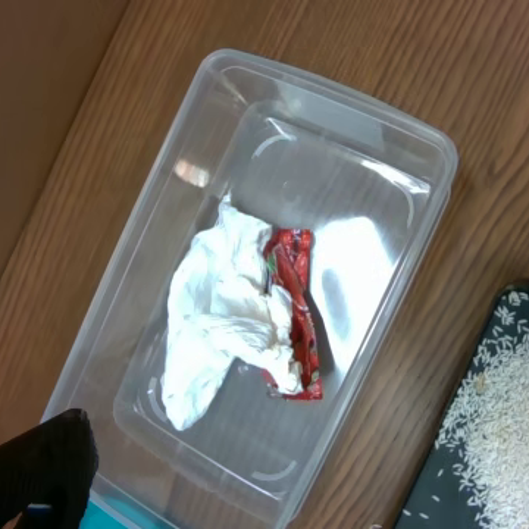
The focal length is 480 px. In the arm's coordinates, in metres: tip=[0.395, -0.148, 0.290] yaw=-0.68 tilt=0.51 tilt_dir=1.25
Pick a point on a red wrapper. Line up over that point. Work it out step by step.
Red wrapper: pixel (287, 252)
Where the gripper would land: (393, 322)
Error right in the picture: about -0.084 m
Error up in the picture: about 0.057 m
Picture right, in the arm's axes = (cos(yaw), sin(yaw)) = (cos(-0.68), sin(-0.68)) = (0.778, -0.629)
Picture up, in the arm's axes = (-sin(yaw), cos(yaw)) = (0.629, 0.778)
Move = error right * picture right + error up * picture up = -0.084 * (0.778, -0.629) + 0.057 * (0.629, 0.778) = (-0.029, 0.097) m
Target = tip + move = (0.395, -0.148) + (-0.029, 0.097) = (0.366, -0.051) m
Distance to move = sqrt((-0.029)^2 + 0.097^2) = 0.101 m
Lined up before moving (within 0.02 m)? 0.101 >= 0.02, so no
